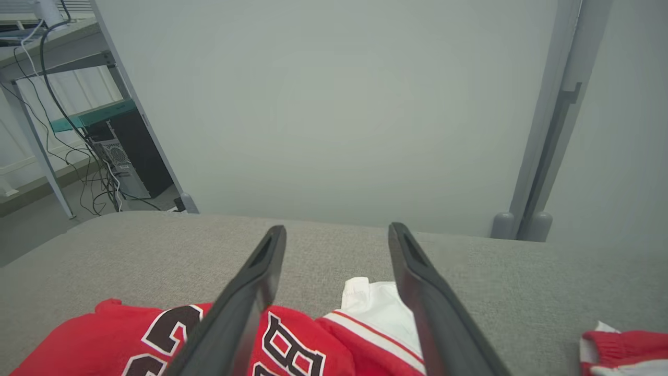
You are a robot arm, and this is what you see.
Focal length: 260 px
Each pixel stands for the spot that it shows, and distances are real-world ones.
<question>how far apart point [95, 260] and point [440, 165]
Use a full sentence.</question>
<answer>The direct distance between point [95, 260] and point [440, 165] works out to 0.639 meters.</answer>
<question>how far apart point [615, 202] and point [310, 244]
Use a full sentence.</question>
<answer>The direct distance between point [615, 202] and point [310, 244] works out to 0.621 meters.</answer>
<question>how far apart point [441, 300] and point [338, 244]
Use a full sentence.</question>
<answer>The direct distance between point [441, 300] and point [338, 244] works out to 0.268 meters.</answer>
